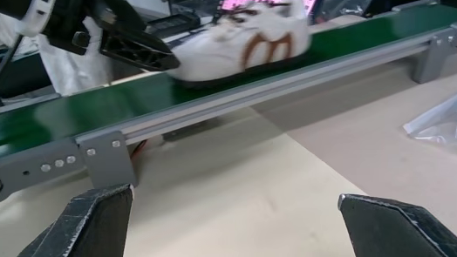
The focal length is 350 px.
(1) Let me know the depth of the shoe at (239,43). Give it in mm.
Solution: 334 millimetres
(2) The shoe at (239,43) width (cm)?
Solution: 5.8 centimetres
